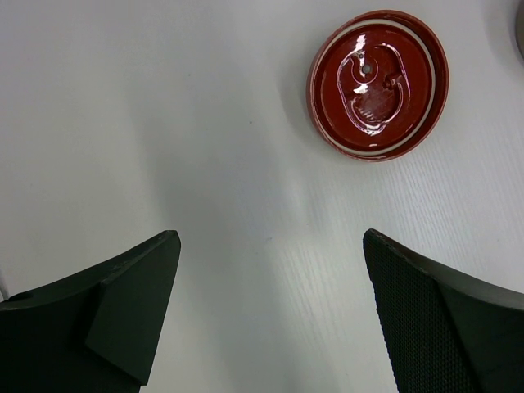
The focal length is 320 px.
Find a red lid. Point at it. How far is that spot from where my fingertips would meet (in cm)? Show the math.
Where the fingertips would meet: pixel (268, 238), depth ≈ 14.9 cm
Red lid: pixel (379, 79), depth ≈ 26.6 cm
Ahead = object depth - fingertip depth = 26.6 - 14.9 = 11.7 cm
Right of the fingertips ≈ 9.4 cm
Down from the fingertips ≈ -11.7 cm
Total distance = √(ahead² + right² + down²) = √(11.7² + 9.4² + (-11.7)²) = 19.0 cm
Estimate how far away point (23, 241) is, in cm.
29.5
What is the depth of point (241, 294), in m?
0.295
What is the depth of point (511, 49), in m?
0.284
